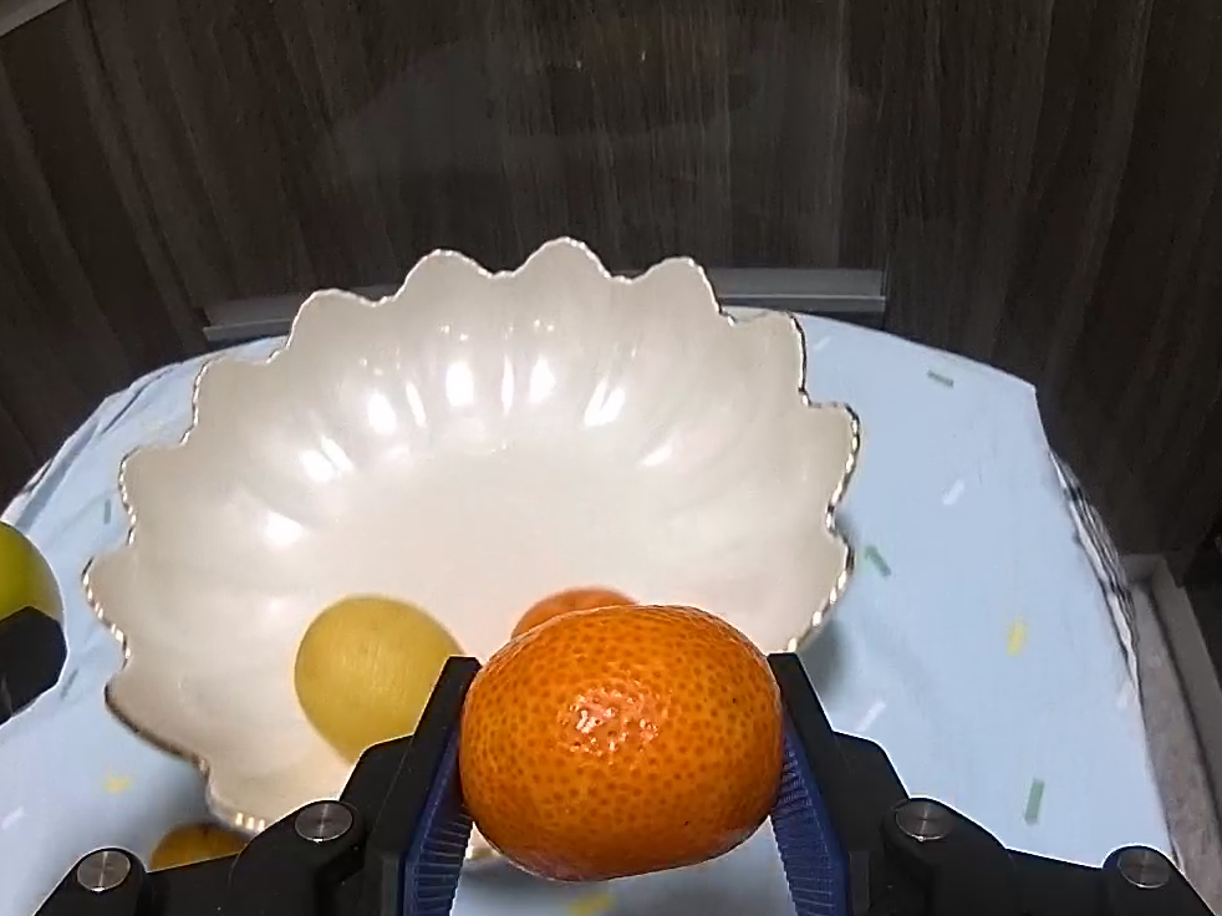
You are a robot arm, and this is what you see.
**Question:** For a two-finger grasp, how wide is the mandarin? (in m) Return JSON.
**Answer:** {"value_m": 0.040}

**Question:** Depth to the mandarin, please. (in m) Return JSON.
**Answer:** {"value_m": 0.084}

